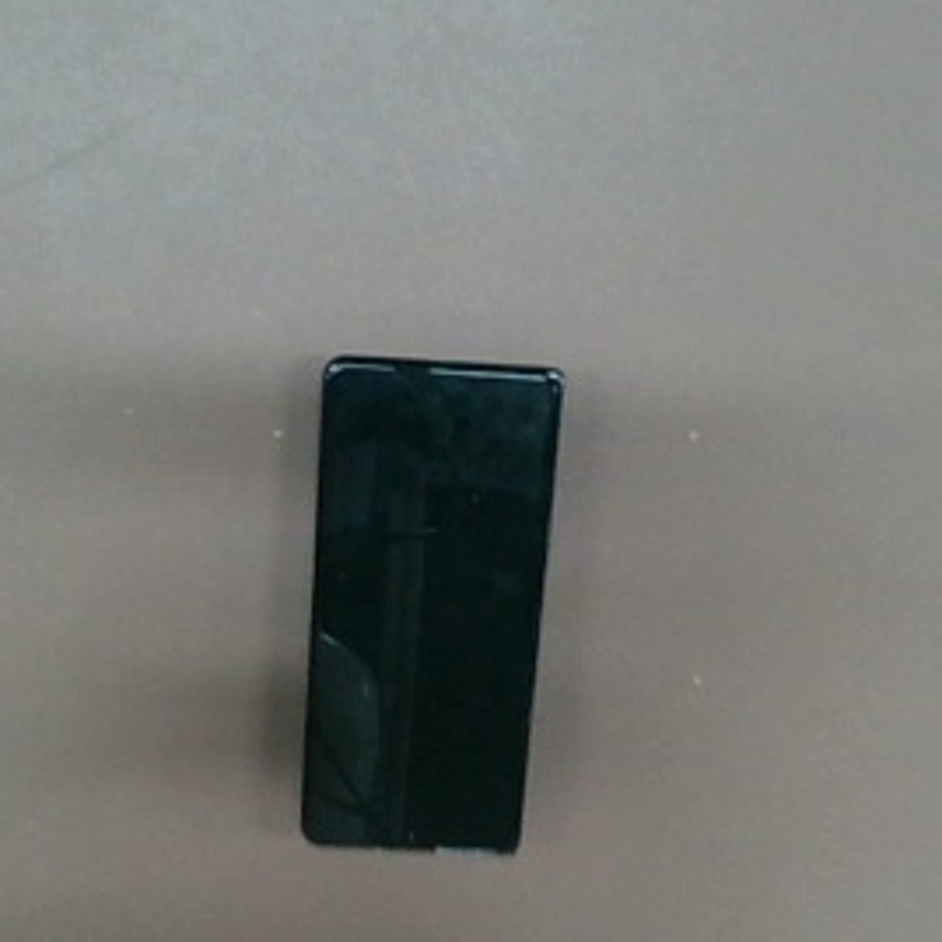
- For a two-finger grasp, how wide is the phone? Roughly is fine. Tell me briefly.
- About 3 in, judging by the image.
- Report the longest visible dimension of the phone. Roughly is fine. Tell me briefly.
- Estimated 6 in.
